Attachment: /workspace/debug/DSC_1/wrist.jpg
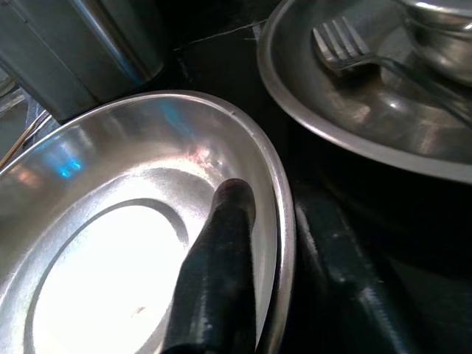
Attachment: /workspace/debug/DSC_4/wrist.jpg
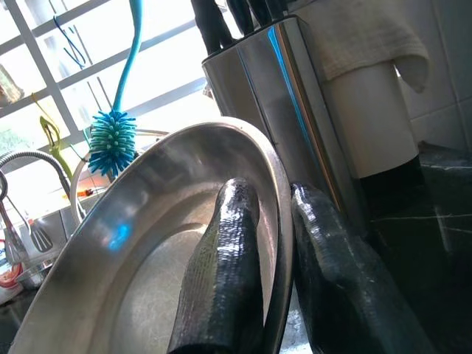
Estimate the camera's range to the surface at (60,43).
0.592 m.

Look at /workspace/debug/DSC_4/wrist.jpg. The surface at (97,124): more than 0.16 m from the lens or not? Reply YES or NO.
YES.

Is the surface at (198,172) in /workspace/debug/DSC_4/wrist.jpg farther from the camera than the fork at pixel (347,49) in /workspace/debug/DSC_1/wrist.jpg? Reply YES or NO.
YES.

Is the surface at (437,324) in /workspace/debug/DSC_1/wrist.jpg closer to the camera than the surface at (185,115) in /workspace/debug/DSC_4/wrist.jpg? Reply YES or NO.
YES.

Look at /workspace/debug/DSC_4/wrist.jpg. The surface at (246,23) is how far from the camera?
0.337 m.

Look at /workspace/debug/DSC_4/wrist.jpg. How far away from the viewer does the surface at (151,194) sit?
0.209 m.

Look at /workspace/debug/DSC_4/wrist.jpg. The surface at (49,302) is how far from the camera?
0.194 m.

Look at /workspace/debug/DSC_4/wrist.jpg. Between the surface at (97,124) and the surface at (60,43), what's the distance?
0.336 m.

